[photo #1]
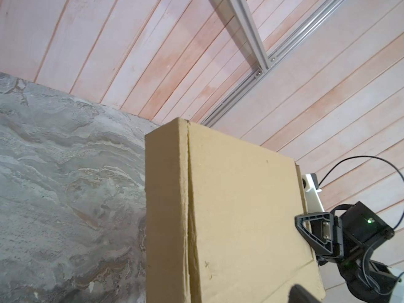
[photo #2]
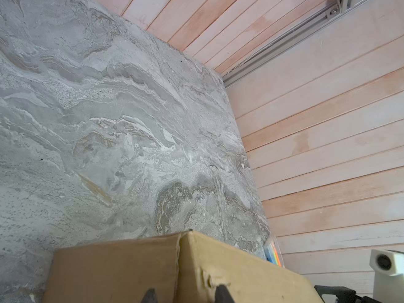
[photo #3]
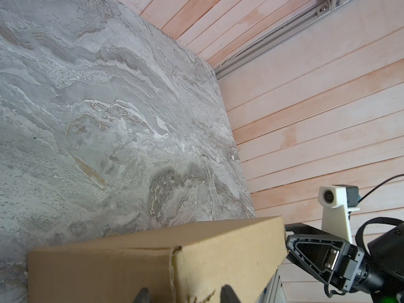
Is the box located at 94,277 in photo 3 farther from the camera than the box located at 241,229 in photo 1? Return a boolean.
false

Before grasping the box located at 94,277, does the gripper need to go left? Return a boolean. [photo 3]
true

